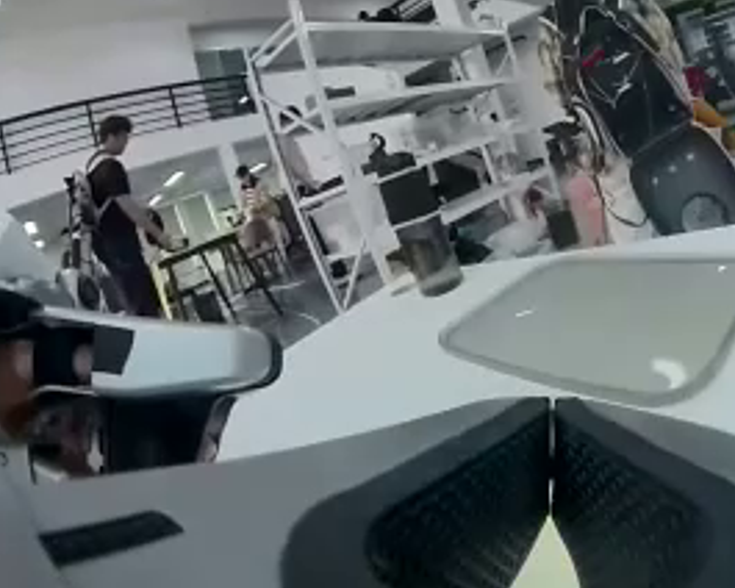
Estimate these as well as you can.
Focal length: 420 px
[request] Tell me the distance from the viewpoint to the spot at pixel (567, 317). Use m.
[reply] ~0.45 metres
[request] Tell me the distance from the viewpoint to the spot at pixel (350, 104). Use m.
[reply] ~2.14 metres
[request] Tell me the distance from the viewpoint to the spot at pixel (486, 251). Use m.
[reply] ~2.89 metres
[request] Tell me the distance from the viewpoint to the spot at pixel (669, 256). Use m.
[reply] ~0.45 metres
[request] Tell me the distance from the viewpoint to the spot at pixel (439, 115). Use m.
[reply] ~2.82 metres
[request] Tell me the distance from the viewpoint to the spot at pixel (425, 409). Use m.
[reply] ~0.45 metres
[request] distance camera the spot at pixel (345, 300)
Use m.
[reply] ~2.68 metres
